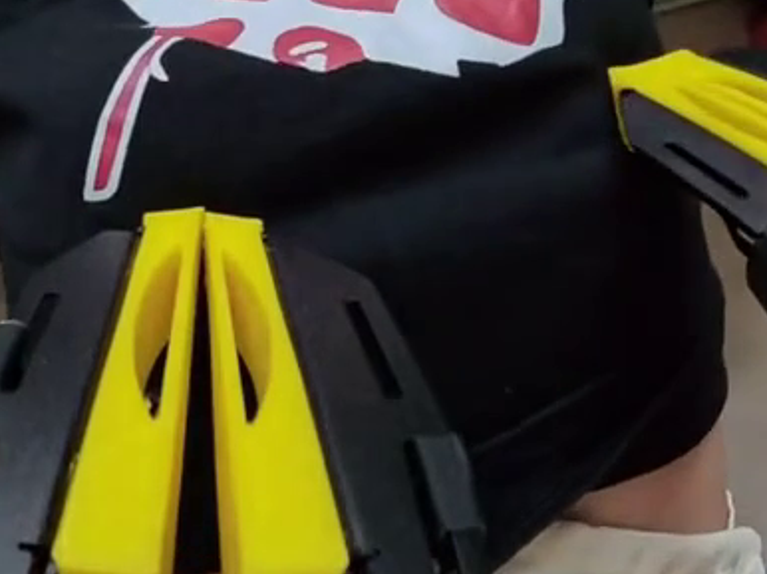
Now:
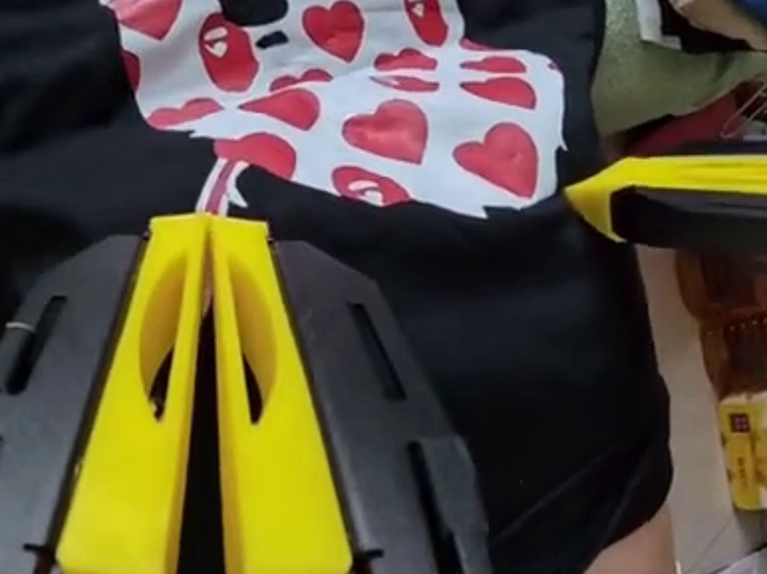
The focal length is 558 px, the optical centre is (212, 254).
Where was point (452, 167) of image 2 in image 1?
[431, 14]
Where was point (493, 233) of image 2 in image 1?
[467, 93]
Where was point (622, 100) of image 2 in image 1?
out of view
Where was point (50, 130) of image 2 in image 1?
[23, 17]
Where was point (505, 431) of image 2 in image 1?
[477, 314]
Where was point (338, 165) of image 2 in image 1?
[291, 26]
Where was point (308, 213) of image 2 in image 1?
[235, 67]
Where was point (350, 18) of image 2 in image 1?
out of view
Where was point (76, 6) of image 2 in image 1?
out of view
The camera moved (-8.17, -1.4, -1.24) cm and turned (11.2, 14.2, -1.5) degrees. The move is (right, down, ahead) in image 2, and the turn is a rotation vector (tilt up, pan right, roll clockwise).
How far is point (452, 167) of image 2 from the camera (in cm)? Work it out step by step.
In image 1: (431, 14)
Lens distortion: too large to triangulate
Depth ≈ 24.8 cm
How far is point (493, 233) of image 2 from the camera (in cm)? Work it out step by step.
In image 1: (467, 93)
Lens distortion: too large to triangulate
Depth ≈ 23.6 cm
